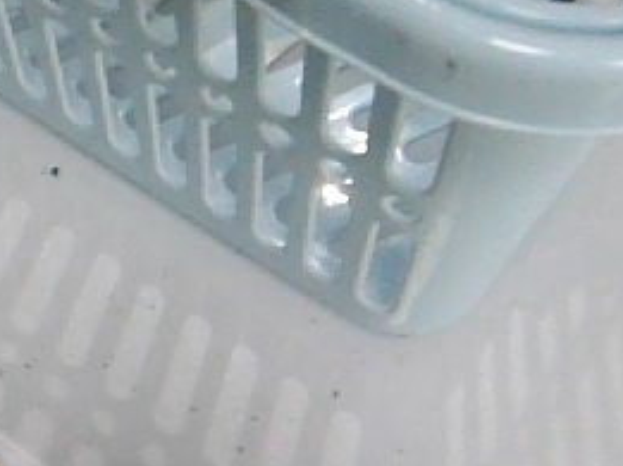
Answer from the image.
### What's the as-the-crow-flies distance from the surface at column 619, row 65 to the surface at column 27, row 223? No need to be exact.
about 24 cm

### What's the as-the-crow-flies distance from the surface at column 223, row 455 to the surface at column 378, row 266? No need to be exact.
about 8 cm

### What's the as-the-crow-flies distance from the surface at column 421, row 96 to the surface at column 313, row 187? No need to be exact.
about 10 cm

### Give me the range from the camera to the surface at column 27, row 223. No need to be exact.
about 40 cm

